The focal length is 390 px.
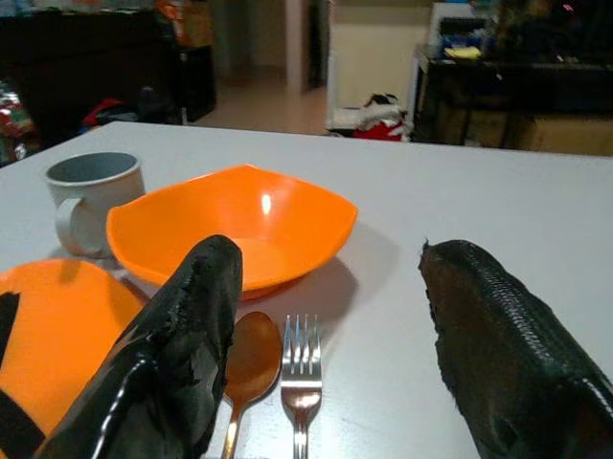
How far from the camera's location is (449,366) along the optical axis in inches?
3.29

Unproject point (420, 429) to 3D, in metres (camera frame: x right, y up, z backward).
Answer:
(0.066, -0.118, -0.223)

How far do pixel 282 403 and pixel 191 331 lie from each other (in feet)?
0.617

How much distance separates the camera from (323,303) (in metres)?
0.309

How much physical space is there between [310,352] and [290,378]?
0.025 metres

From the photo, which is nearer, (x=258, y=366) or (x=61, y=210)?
(x=258, y=366)

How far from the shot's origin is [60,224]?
304mm

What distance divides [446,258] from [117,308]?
266mm

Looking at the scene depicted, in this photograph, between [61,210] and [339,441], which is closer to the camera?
[339,441]

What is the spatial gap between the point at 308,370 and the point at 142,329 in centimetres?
20.0

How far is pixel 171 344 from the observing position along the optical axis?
6.1 centimetres

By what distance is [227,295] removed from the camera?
0.083m

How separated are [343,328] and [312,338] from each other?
1.14 inches

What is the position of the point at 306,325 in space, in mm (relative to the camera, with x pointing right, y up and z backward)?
(0, -73, -283)

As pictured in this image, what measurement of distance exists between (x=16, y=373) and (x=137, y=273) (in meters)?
0.095

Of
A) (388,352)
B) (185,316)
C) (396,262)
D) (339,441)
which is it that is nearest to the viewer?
(185,316)

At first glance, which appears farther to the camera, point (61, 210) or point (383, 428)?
point (61, 210)

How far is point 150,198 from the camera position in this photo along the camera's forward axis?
0.344 metres

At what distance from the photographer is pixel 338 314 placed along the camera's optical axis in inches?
11.84

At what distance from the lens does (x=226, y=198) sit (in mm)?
387

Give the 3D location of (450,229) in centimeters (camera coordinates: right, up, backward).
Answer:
(15.3, -0.4, -41.1)

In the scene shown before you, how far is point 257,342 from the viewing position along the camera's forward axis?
258 mm

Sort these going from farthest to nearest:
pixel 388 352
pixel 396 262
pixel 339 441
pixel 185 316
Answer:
pixel 396 262, pixel 388 352, pixel 339 441, pixel 185 316
